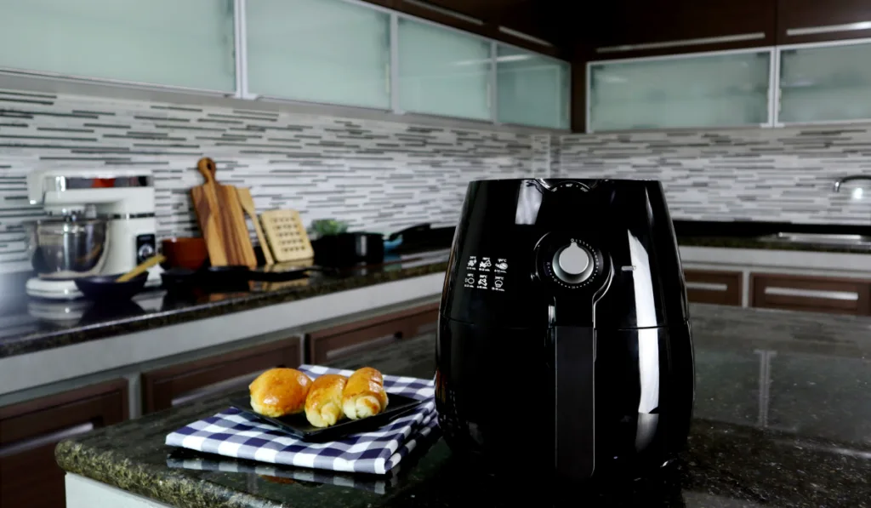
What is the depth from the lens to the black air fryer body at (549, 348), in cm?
61.4
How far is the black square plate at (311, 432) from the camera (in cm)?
73.5
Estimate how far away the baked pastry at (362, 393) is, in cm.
73.4
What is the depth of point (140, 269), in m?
1.98
